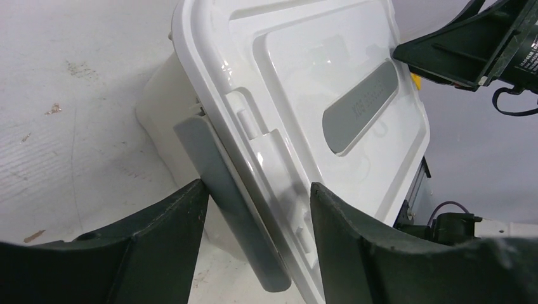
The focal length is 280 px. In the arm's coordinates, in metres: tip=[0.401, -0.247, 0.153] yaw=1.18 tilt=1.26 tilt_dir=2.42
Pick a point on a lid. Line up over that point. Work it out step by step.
Lid: at (307, 93)
Spot straight below the gripper: (258, 186)
Error right in the picture ≈ 0.026 m
Error up in the picture ≈ 0.060 m
Picture right, in the arm's axes = (cos(yaw), sin(yaw)) = (cos(1.18), sin(1.18)) = (0.381, 0.925)
Picture up, in the arm's axes = (-sin(yaw), cos(yaw)) = (-0.925, 0.381)
Move = error right × picture right + error up × picture up = 0.026 × (0.381, 0.925) + 0.060 × (-0.925, 0.381) = (-0.046, 0.047) m
Target = tip + move = (0.401, -0.247) + (-0.046, 0.047) = (0.355, -0.200) m
Distance to move = √((-0.046)² + 0.047²) = 0.066 m
Lined up to begin with (within 0.02 m)? 0.066 ≥ 0.02, so no
